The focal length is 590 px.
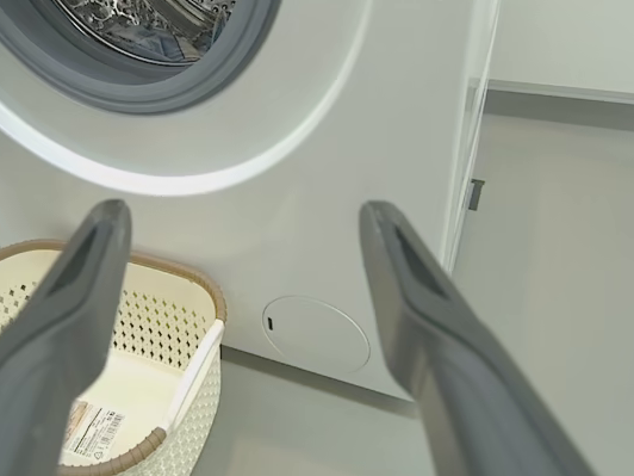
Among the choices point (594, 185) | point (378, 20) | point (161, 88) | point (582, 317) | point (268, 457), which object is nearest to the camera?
point (378, 20)

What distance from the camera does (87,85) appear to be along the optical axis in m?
0.514

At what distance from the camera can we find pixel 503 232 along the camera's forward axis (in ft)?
2.963

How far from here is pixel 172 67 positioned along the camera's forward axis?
1.807 feet

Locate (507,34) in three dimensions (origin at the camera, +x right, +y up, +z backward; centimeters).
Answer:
(31.9, 34.8, -102.5)

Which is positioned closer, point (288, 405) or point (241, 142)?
point (241, 142)

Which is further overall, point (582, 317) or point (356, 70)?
point (582, 317)

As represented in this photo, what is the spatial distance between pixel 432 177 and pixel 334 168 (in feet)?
0.247

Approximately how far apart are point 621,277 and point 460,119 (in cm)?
51.8

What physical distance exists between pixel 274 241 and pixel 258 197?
49mm

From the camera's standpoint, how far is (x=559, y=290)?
0.807m

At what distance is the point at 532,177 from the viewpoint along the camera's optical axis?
1025mm

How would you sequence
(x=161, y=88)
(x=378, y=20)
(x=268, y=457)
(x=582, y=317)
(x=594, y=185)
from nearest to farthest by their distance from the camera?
(x=378, y=20) < (x=161, y=88) < (x=268, y=457) < (x=582, y=317) < (x=594, y=185)

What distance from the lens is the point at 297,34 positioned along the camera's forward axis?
43.3cm

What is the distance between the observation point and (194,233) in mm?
563

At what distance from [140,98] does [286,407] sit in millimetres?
367

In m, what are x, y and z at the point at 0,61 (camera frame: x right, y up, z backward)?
(-0.311, 0.176, -0.526)

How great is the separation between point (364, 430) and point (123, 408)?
26.0cm

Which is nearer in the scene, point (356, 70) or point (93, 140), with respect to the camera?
point (356, 70)

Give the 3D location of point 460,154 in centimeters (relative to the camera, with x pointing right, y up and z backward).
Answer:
(11.0, 6.6, -46.9)

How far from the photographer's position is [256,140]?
497mm

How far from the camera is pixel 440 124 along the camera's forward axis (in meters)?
0.430

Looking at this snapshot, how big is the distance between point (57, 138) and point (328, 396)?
1.330 feet
